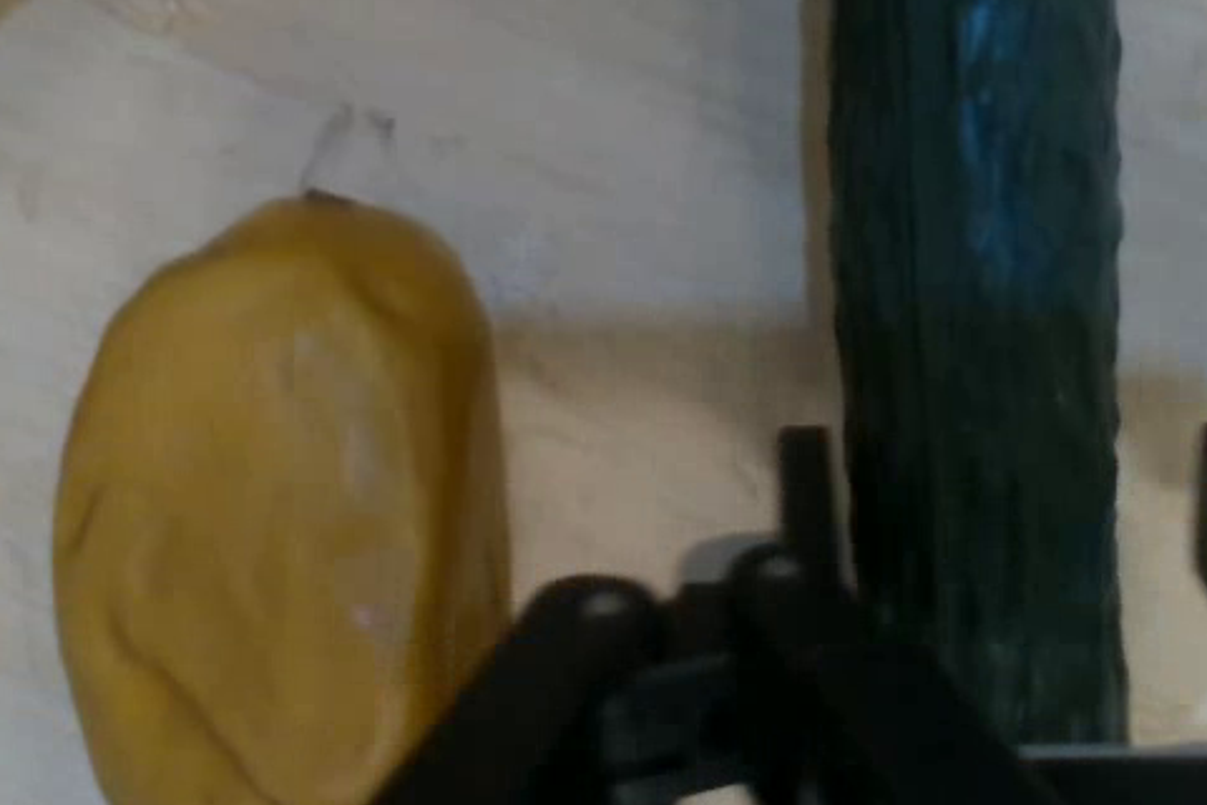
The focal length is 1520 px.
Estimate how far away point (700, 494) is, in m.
0.235
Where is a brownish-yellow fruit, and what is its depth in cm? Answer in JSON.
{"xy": [280, 506], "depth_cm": 18.4}
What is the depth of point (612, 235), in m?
0.241
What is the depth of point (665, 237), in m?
0.240
